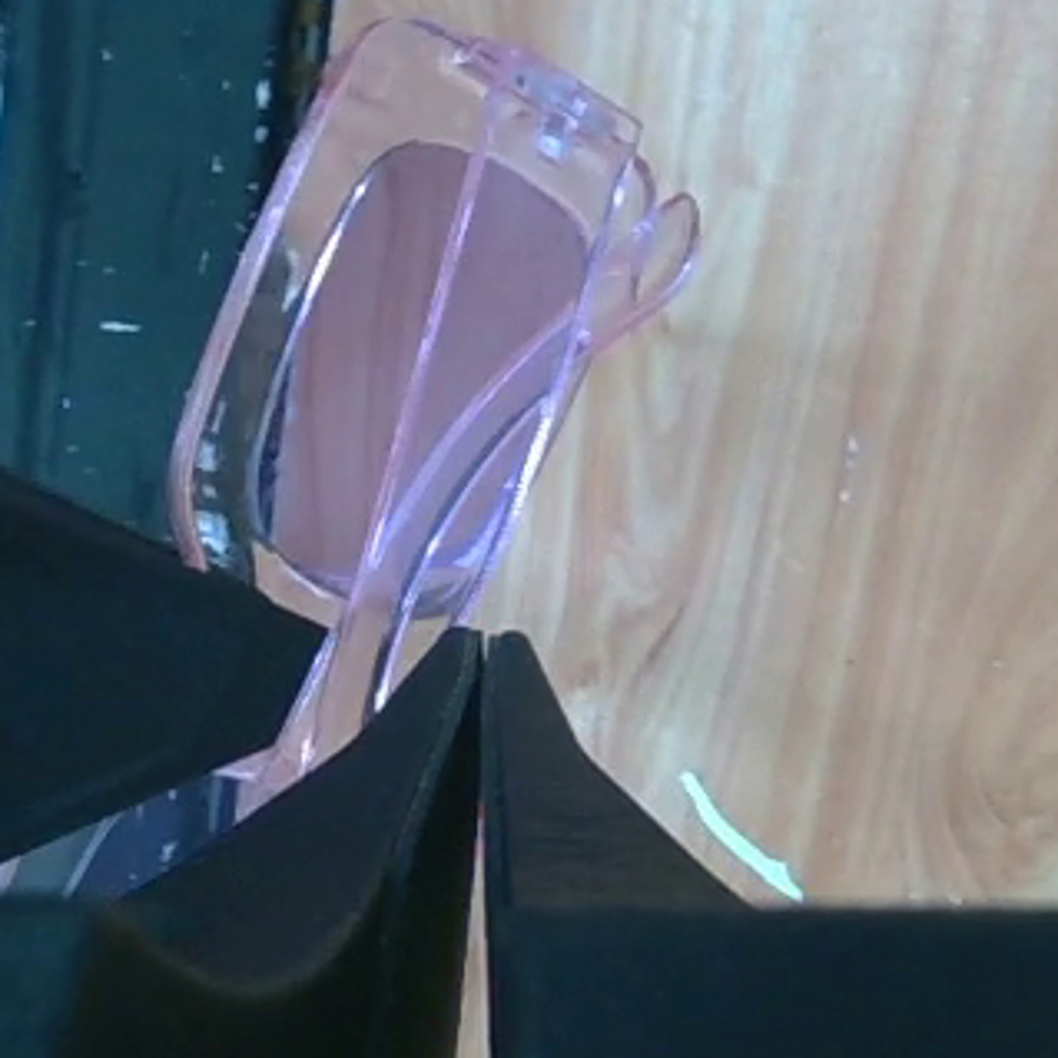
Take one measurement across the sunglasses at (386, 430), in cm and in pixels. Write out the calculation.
Physical span ≈ 3.9 cm
Edges: (217, 321), (515, 513)
Span in pixels = √((515 - 217)² + (513 - 321)²) = 354 px
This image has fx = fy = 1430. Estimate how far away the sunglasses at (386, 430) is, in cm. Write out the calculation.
Depth = focal length · physical span / span in pixels = 1430 · 3.9 / 354 = 15.8 cm
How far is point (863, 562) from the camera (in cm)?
27.6
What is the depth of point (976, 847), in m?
0.28
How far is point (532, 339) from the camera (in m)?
0.15
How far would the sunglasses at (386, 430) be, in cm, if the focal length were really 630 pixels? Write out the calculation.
Depth = focal length · physical span / span in pixels = 630 · 3.9 / 354 = 6.9 cm
